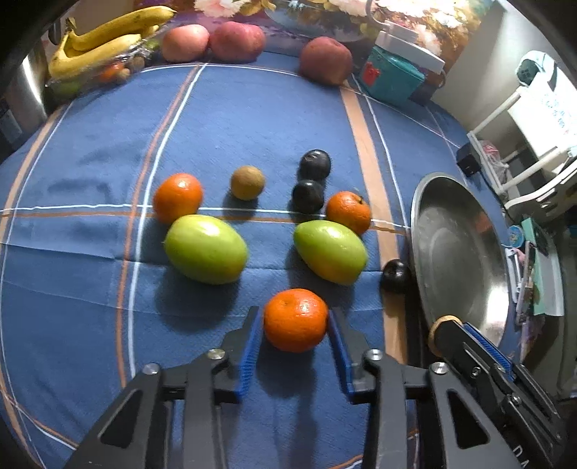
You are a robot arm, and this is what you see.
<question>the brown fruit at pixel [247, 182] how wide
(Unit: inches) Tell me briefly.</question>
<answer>1.0 inches</answer>
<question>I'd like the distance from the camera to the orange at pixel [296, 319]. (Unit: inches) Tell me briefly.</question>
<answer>4.6 inches from the camera.</answer>
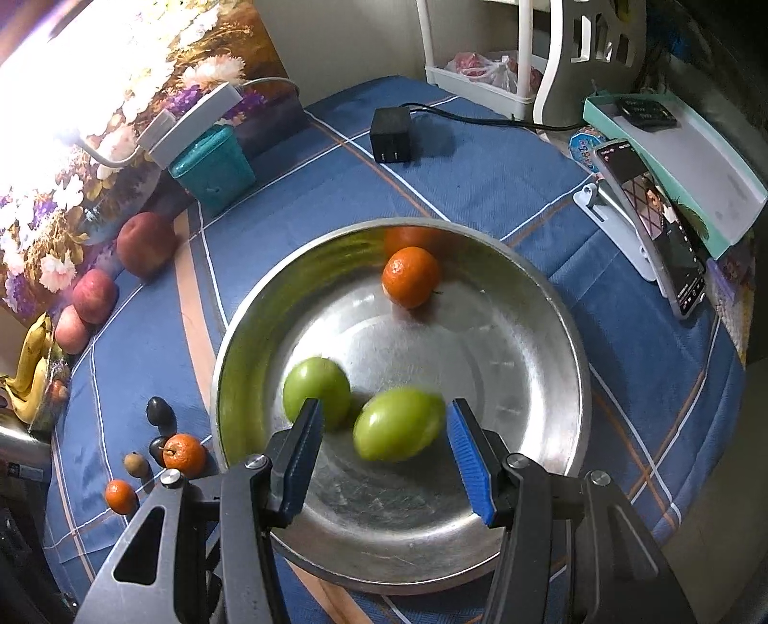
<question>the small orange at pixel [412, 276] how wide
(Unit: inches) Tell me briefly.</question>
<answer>1.3 inches</answer>
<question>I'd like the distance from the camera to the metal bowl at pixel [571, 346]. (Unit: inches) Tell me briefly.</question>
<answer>5.7 inches from the camera.</answer>
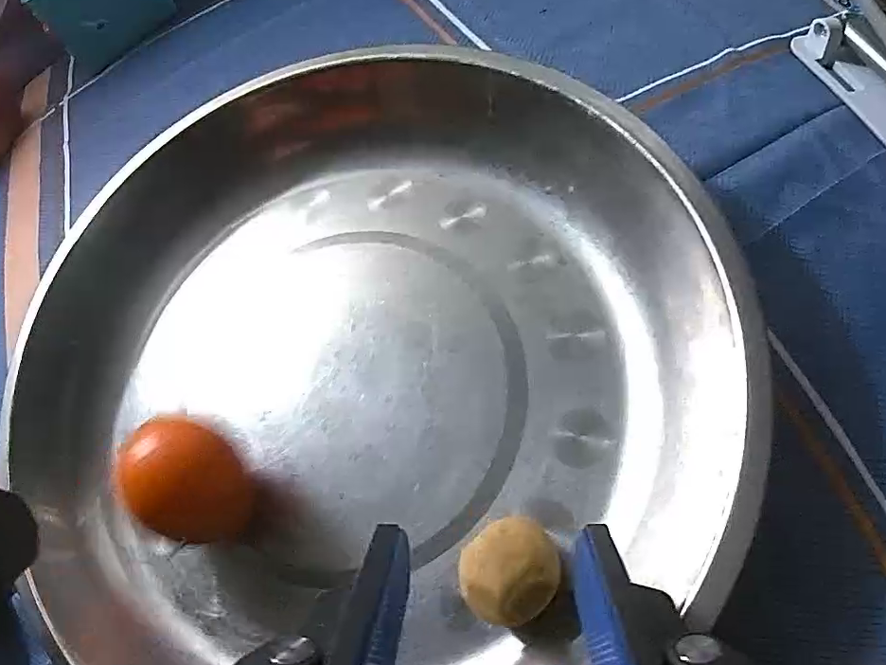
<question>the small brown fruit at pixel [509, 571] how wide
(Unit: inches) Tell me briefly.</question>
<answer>1.0 inches</answer>
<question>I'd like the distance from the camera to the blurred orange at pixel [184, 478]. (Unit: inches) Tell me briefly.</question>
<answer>5.5 inches from the camera.</answer>
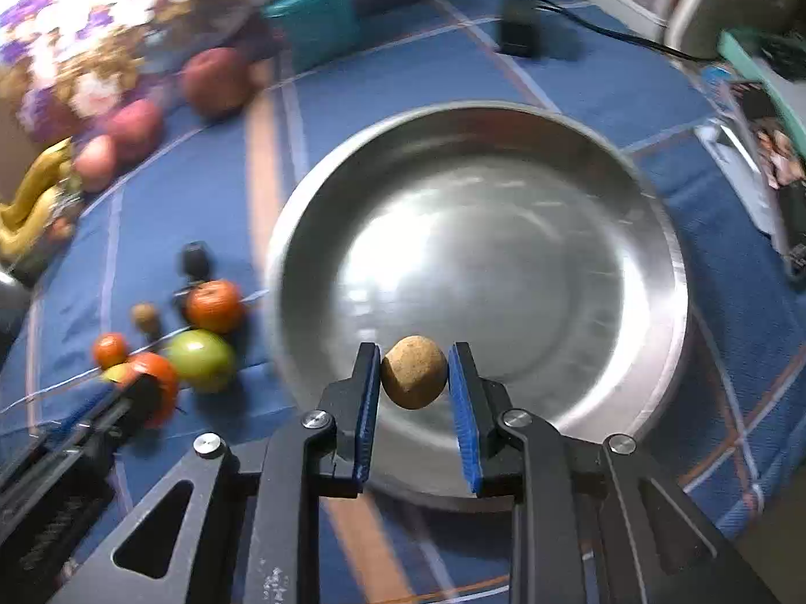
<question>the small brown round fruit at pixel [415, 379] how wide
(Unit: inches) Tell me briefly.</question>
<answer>0.9 inches</answer>
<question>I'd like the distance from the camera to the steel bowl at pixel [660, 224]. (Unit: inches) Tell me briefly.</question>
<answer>6.5 inches from the camera.</answer>
